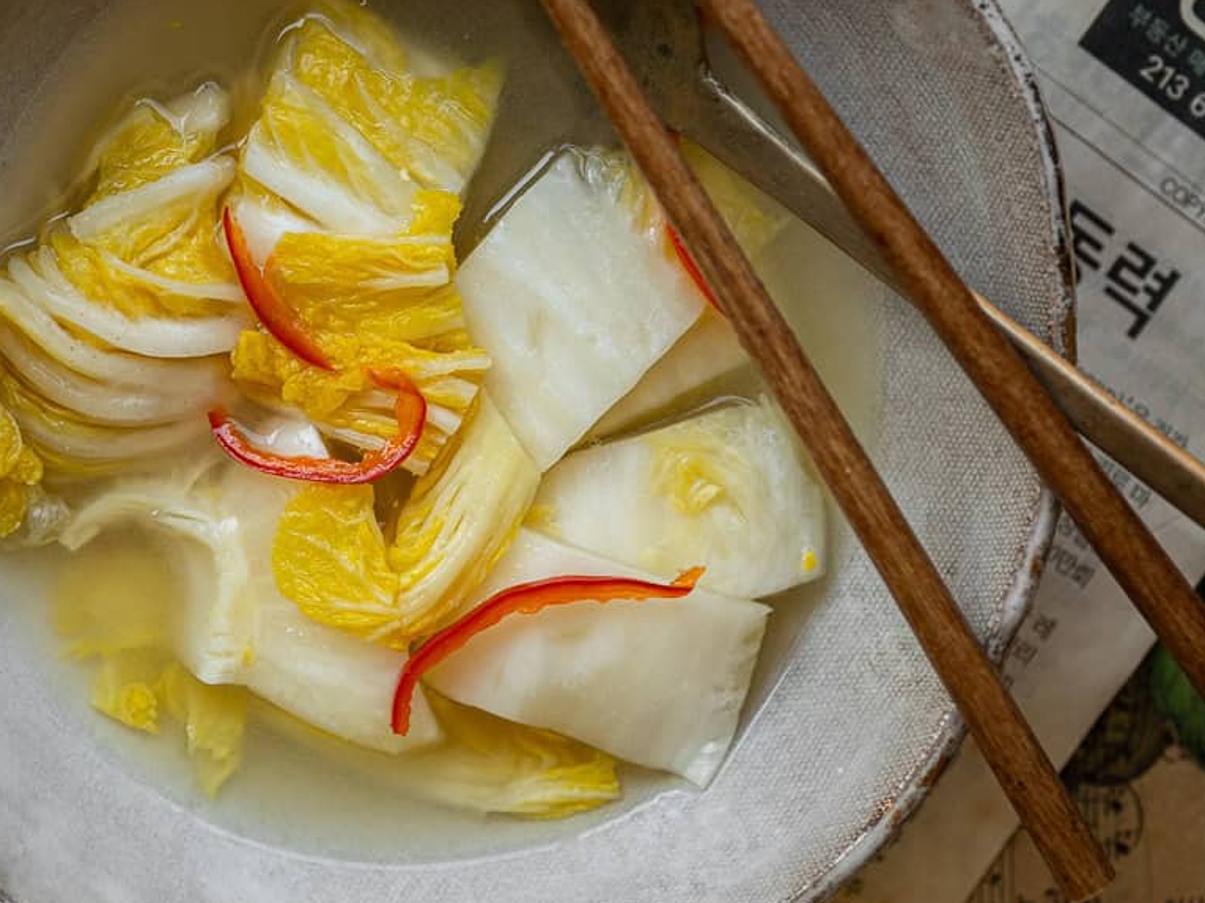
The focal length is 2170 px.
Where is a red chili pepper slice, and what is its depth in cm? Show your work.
Position in the image: (519, 606)
Endpoints: (395, 685), (700, 568)
Size in the image = √((700 - 395)² + (685 - 568)²) = 327 px
Actual size ≈ 4.3 cm
Distance = focal length × actual size / size in the image = 2170 × 4.3 / 327 = 28.5 cm
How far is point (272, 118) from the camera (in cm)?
29.4
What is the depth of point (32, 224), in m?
0.30
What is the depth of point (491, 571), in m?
0.29
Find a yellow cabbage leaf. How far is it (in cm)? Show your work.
Position in the image: (460, 523)
Endpoints: (403, 637), (507, 423)
Size in the image = √((507 - 403)² + (637 - 423)²) = 238 px
Actual size ≈ 3.2 cm
Distance = focal length × actual size / size in the image = 2170 × 3.2 / 238 = 29.2 cm
